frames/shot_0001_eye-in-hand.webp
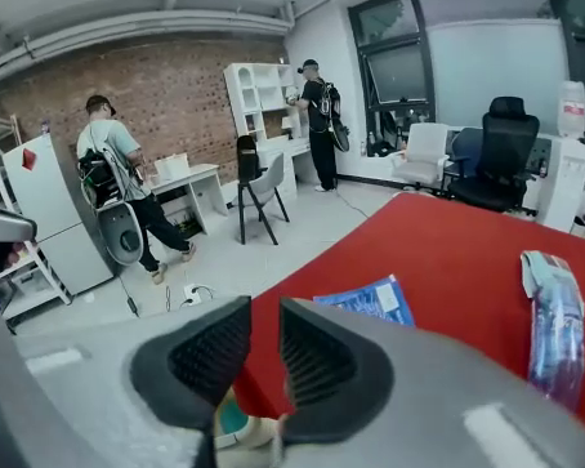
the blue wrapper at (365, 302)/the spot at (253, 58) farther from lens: spot at (253, 58)
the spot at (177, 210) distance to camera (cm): 214
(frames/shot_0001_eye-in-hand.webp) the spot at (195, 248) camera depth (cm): 186
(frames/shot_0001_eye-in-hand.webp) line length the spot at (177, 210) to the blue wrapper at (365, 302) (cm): 244
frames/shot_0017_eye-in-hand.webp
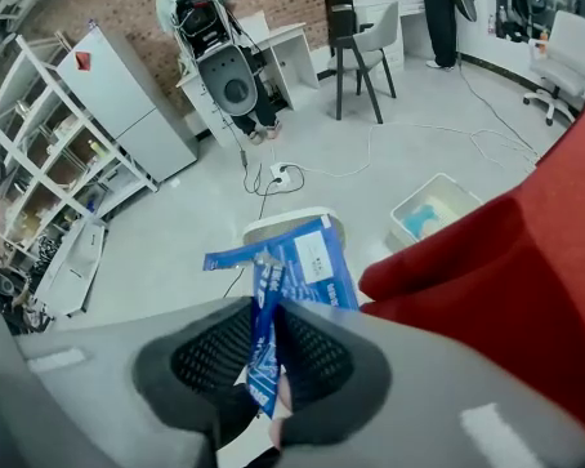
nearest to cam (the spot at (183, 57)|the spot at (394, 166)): spot at (394, 166)
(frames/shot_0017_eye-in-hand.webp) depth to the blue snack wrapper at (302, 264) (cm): 13
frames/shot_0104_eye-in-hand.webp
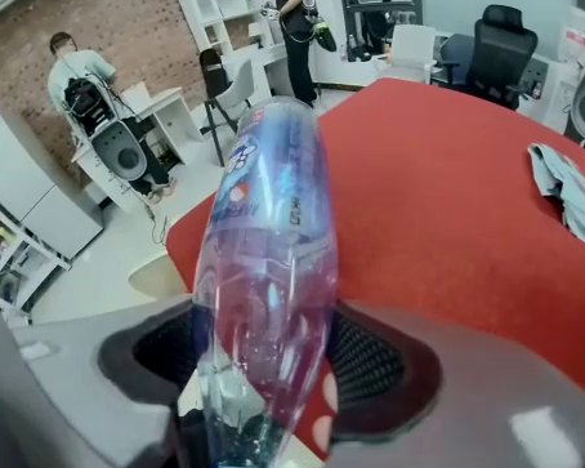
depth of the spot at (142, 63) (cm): 120
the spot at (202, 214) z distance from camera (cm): 22
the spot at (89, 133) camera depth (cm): 78
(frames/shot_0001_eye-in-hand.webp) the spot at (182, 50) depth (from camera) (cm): 150
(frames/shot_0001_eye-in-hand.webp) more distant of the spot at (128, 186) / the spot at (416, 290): spot at (128, 186)
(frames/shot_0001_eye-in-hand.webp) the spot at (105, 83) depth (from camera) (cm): 111
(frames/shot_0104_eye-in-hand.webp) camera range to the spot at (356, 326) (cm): 8
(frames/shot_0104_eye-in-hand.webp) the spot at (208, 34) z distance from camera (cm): 143
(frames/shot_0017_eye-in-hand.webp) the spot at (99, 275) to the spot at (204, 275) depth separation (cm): 29
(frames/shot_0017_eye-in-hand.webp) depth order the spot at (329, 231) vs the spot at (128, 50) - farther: spot at (128, 50)
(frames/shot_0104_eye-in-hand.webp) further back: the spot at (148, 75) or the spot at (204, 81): spot at (204, 81)
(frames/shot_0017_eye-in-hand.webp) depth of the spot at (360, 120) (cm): 133
